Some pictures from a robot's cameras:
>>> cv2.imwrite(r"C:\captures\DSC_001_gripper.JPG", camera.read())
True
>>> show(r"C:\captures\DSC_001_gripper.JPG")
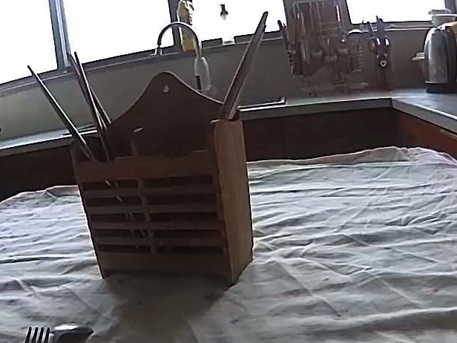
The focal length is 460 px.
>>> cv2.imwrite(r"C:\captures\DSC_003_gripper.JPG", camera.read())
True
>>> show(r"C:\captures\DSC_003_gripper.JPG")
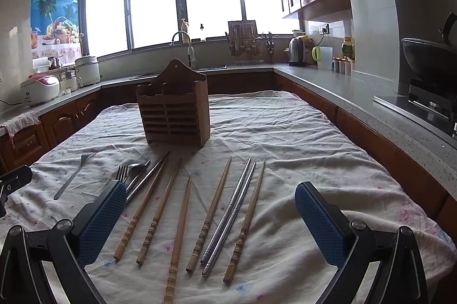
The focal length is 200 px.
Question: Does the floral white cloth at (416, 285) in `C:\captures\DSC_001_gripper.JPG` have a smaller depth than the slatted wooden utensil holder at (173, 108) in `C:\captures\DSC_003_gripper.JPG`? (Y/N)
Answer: Y

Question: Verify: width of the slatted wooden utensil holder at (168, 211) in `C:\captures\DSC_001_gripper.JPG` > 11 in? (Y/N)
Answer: N

